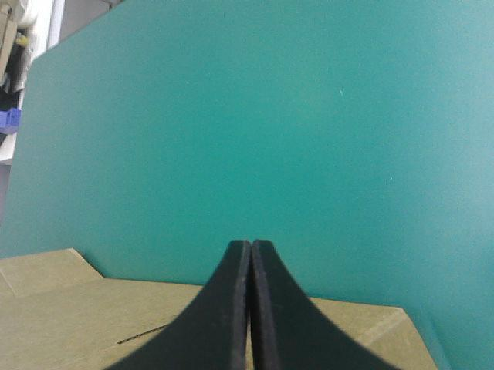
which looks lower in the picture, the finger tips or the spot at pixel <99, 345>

the spot at pixel <99, 345>

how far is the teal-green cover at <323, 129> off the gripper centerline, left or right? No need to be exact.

right by 0.06 meters

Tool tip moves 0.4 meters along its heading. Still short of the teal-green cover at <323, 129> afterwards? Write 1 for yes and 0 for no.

0

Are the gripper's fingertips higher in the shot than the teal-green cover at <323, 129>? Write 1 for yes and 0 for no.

0

